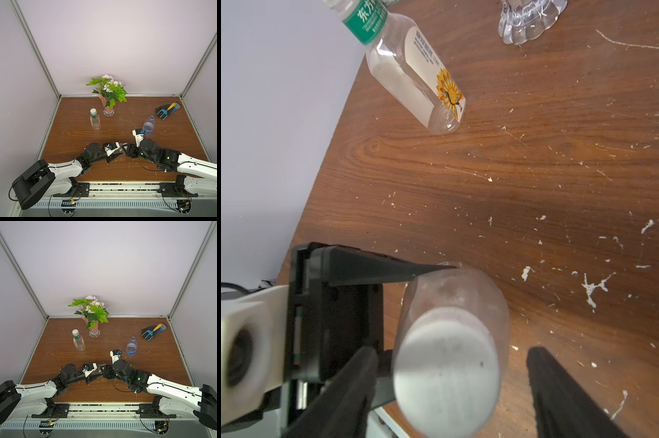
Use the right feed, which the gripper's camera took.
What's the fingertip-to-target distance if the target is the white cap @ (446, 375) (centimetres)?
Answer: The white cap @ (446, 375) is located 1.0 centimetres from the end effector's fingertips.
